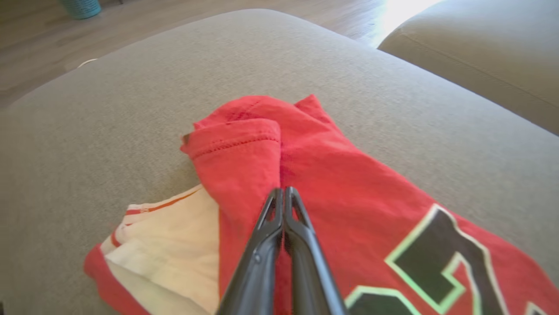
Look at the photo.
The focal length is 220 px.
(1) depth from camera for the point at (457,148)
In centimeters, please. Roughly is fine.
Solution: Roughly 20 centimeters.
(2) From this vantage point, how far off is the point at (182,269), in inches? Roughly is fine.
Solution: It's roughly 5 inches from the lens.
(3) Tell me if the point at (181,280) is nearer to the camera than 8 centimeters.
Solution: No
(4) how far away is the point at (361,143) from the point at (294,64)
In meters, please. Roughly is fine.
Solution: My estimate is 0.16 meters.
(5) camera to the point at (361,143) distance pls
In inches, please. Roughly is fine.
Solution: About 8 inches from the camera.
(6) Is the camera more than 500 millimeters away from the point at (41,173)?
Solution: No
